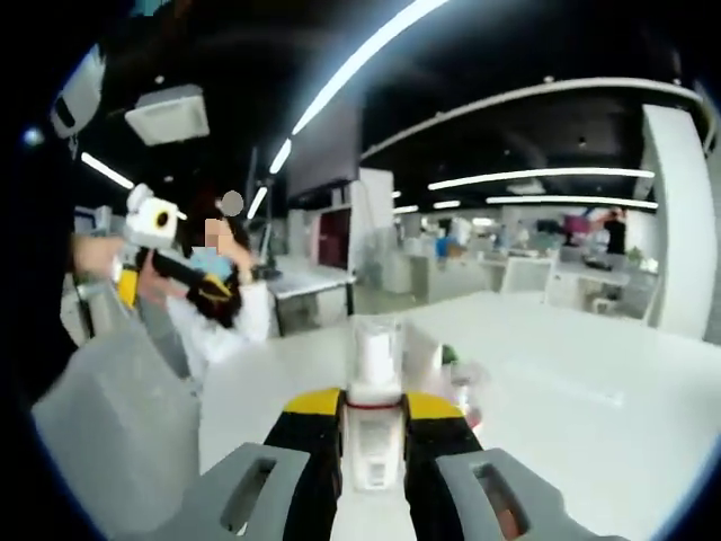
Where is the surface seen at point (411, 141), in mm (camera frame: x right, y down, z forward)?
(642, -2456, 3632)

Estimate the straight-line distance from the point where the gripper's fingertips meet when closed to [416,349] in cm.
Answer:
7.1

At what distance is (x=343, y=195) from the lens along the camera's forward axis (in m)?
0.870

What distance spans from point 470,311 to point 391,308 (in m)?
2.586

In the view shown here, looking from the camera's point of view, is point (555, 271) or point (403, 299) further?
point (403, 299)

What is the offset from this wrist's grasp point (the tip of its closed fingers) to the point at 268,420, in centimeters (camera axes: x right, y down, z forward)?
(-17.6, 16.0, 17.1)

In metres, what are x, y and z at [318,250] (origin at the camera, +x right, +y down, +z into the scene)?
(-0.230, -0.127, 0.948)

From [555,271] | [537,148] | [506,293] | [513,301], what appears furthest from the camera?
[537,148]

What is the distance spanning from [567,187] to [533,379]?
5.502m

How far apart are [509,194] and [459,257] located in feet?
9.831

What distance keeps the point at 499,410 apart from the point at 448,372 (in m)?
0.236

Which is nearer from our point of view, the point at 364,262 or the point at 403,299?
the point at 403,299

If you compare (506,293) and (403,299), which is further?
(403,299)

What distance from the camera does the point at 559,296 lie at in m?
1.720

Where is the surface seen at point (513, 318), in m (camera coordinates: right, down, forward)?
(0.477, 0.126, 0.723)

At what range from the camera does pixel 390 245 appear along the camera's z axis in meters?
4.181

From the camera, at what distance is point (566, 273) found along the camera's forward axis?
5.766ft

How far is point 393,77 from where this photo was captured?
6.607ft

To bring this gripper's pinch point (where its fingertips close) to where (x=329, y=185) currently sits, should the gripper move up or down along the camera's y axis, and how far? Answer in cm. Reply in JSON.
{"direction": "up", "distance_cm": 35.0}

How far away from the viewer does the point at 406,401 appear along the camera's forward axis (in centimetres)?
9.9

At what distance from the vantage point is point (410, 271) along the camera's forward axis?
386.8cm

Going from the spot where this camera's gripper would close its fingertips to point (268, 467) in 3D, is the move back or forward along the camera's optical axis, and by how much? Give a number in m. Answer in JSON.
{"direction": "back", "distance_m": 0.082}

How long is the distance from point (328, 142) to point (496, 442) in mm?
866

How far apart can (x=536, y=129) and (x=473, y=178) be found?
7.453ft

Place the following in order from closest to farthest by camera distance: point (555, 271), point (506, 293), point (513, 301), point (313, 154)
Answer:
point (313, 154)
point (513, 301)
point (506, 293)
point (555, 271)

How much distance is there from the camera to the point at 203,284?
0.268m

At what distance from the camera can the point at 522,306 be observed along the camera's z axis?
848 millimetres
